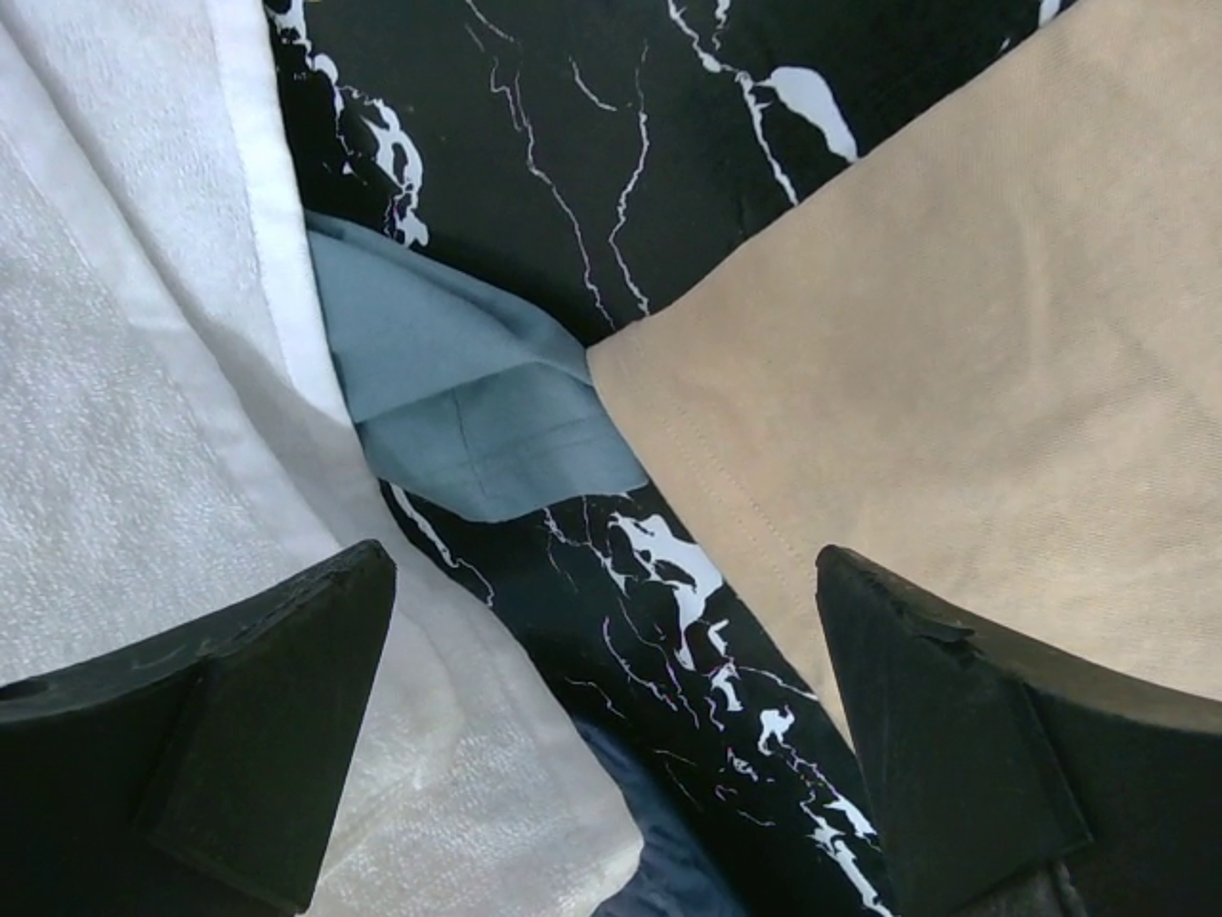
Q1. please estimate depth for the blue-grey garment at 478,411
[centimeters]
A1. Its depth is about 23.4cm.

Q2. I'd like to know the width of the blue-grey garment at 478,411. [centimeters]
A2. Best guess: 11.0cm.

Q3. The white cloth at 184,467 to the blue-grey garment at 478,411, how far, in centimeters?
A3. Roughly 8.3cm in a straight line.

